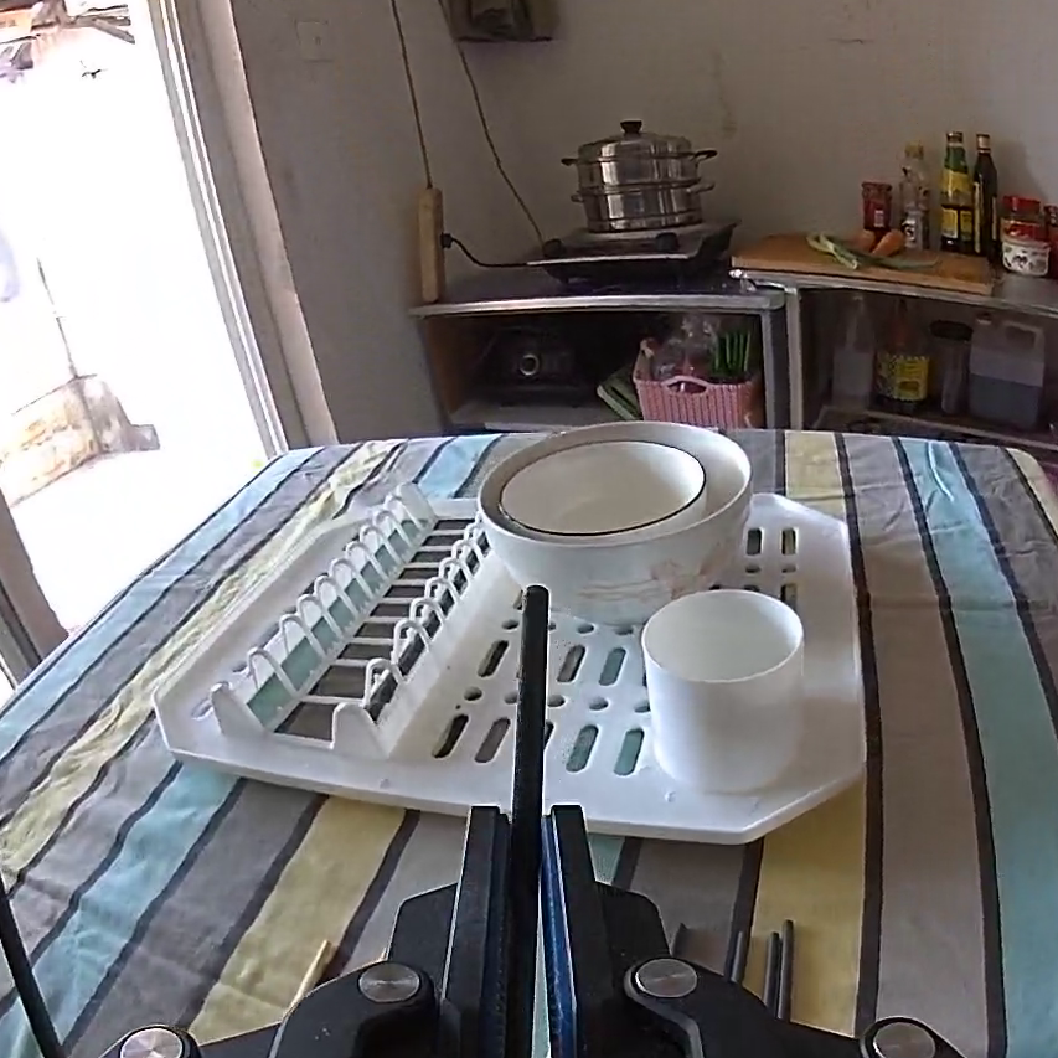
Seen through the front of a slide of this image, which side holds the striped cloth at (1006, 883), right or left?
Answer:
right
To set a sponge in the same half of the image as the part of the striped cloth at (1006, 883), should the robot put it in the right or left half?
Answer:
right
